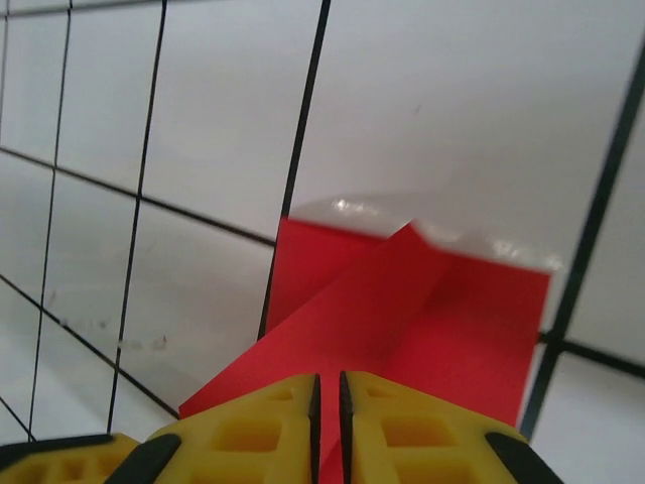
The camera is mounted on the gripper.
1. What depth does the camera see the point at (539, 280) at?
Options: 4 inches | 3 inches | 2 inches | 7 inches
4 inches
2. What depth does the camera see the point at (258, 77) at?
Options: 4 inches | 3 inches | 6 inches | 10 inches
6 inches
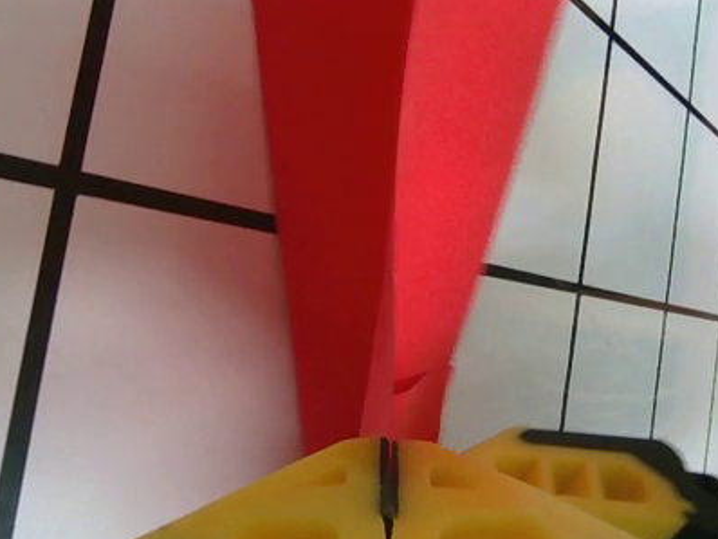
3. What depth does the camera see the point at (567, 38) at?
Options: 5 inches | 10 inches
10 inches
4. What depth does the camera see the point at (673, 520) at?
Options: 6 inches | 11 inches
6 inches
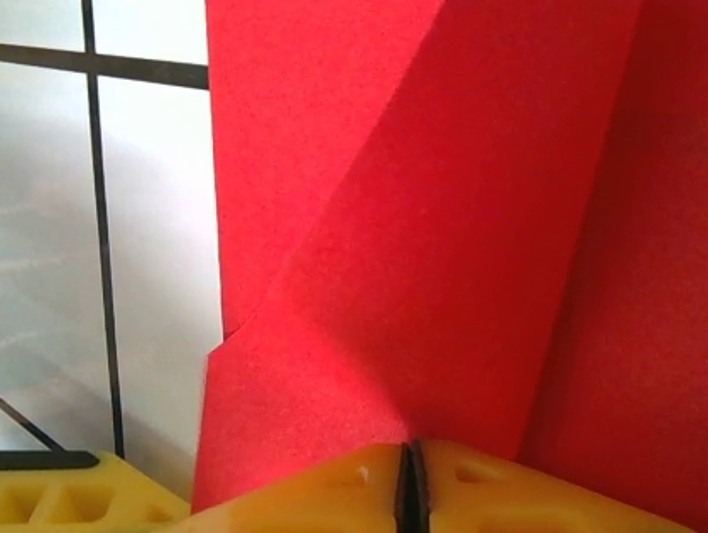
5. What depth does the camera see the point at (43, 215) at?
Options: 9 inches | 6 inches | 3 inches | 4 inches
6 inches
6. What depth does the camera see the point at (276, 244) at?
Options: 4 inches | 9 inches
4 inches
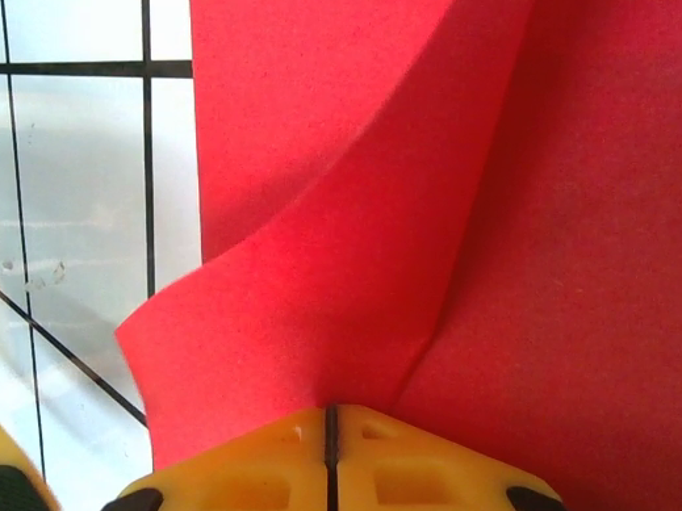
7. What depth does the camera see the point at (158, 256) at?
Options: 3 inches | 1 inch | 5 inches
5 inches
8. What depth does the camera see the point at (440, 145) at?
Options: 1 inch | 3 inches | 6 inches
3 inches
